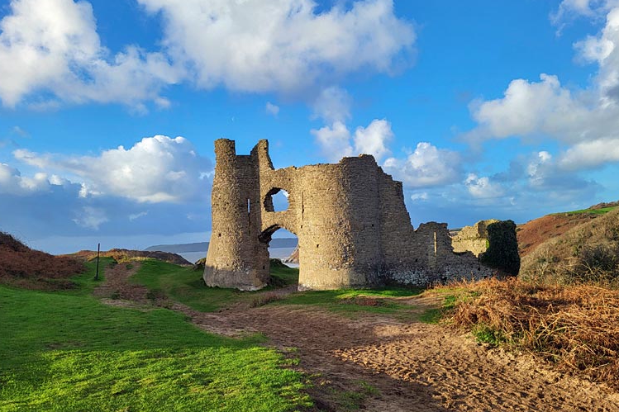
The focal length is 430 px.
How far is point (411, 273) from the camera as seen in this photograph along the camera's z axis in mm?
26134

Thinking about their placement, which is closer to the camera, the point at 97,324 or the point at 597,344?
the point at 597,344

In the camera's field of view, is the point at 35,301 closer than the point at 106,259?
Yes

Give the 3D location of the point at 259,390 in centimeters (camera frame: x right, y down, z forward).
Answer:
(-94, 345, 806)

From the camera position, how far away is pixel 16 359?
33.4 ft

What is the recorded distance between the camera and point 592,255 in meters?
20.7

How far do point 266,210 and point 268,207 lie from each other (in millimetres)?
234

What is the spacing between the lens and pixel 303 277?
2632cm

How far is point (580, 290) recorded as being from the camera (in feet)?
44.7

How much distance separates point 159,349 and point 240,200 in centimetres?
1902

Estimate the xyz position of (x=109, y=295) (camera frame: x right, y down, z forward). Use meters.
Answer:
(-12.30, 5.54, 26.63)

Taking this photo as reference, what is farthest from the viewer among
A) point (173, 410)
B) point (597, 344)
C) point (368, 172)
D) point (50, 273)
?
point (50, 273)

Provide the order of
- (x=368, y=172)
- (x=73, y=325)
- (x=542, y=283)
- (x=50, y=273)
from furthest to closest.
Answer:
(x=50, y=273) → (x=368, y=172) → (x=542, y=283) → (x=73, y=325)

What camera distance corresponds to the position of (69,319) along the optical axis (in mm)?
15396

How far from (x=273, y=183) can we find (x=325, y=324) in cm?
1437

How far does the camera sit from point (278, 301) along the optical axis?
75.5 feet

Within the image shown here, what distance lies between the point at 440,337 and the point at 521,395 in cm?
400

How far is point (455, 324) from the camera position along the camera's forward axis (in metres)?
14.1

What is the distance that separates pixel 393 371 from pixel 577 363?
174 inches

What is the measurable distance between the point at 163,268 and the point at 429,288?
26.3 m

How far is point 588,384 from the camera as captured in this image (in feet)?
32.4

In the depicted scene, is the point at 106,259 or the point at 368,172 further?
the point at 106,259

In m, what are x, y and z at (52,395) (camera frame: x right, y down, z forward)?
(-4.76, 3.51, 8.02)
